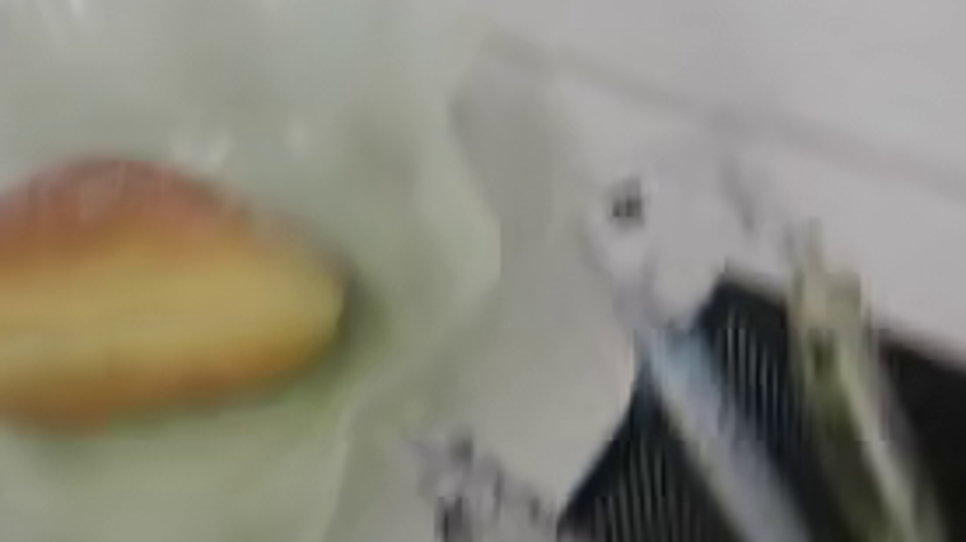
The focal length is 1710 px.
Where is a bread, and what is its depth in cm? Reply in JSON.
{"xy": [134, 288], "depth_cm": 39.6}
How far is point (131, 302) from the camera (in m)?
0.396
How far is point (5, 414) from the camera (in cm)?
42.4
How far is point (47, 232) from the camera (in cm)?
40.7
